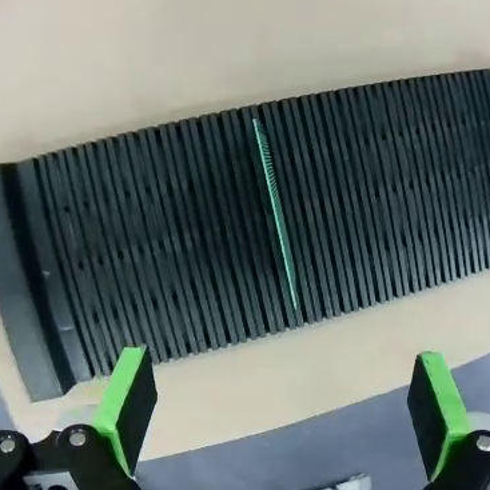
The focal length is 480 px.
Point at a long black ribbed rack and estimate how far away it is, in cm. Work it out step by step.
Location: (405, 187)
Opposite edges: (246, 107), (301, 323)
Size in pixels = √((301 - 246)² + (323 - 107)²) = 223 px
True size ≈ 17.4 cm
Distance = focal length · true size / size in pixels = 480 · 17.4 / 223 = 37.5 cm
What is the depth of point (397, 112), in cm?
37.5
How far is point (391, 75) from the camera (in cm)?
39.4
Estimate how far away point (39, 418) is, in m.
0.36
